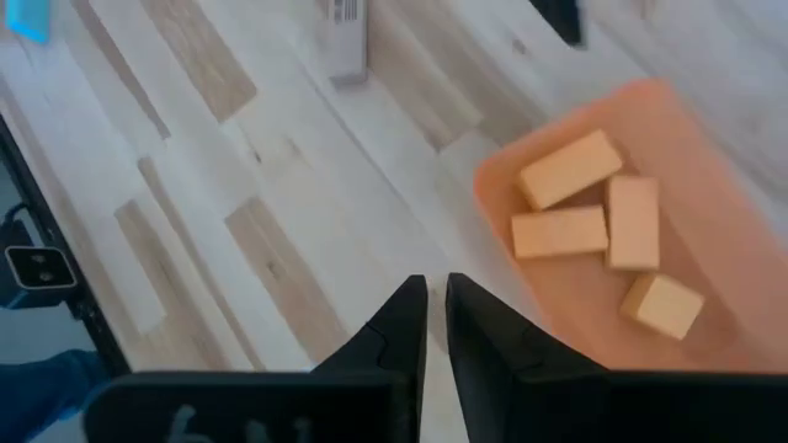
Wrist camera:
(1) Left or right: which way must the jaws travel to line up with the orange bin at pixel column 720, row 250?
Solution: right
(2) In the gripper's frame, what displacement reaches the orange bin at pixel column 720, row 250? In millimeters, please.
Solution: 208 millimeters to the right / 54 millimeters down / 149 millimeters forward
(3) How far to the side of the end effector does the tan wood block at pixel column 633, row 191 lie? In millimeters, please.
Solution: 149 millimeters to the right
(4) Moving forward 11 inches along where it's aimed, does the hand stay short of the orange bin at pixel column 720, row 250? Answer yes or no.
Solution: no
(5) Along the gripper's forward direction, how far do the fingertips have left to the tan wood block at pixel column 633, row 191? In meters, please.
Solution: 0.166 meters
